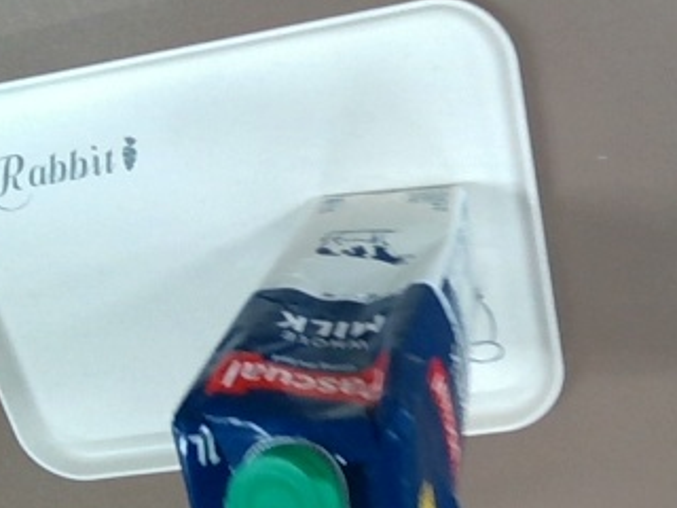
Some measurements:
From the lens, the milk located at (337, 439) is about 8.9 inches away.
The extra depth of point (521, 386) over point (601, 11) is 2.5 inches.
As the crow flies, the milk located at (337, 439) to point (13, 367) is 12.4 inches.
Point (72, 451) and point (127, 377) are 2.6 inches apart.
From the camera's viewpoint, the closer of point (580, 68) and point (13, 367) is point (580, 68).
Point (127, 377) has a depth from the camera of 18.6 inches.
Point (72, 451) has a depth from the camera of 19.6 inches.
